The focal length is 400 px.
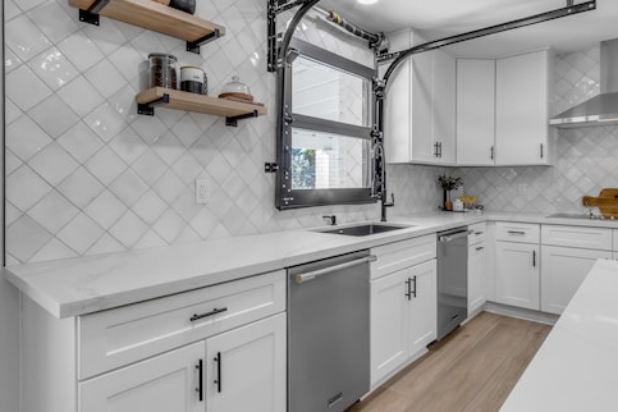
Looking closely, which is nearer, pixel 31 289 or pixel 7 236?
pixel 31 289

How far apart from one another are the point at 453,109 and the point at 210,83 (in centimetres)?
251

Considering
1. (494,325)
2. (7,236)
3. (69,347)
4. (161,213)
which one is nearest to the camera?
(69,347)

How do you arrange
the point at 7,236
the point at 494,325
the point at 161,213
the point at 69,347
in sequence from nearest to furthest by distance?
the point at 69,347
the point at 7,236
the point at 161,213
the point at 494,325

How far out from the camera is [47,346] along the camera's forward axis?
52.0 inches

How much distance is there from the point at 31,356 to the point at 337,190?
192 centimetres

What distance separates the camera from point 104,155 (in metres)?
1.75

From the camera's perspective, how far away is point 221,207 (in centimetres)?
217

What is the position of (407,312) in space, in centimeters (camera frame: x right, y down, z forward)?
(62, 66, 250)

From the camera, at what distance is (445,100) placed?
11.8ft

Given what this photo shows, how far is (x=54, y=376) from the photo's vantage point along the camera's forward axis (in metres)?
1.27

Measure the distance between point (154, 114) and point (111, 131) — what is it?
21 centimetres

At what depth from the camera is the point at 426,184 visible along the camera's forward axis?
12.8 ft

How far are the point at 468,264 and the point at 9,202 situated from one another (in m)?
2.96

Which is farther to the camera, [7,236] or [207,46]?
[207,46]

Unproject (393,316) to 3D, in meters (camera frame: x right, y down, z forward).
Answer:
(0.50, 0.65, 2.37)

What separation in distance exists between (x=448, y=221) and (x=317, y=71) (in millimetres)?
1471

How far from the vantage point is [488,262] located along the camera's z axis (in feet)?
11.5

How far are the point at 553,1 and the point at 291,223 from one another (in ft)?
7.59

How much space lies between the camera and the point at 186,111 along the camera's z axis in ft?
6.57

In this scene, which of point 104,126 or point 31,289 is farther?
point 104,126

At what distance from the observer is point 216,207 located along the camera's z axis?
2148 millimetres

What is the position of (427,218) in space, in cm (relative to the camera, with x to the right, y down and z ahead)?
(101, 10, 336)
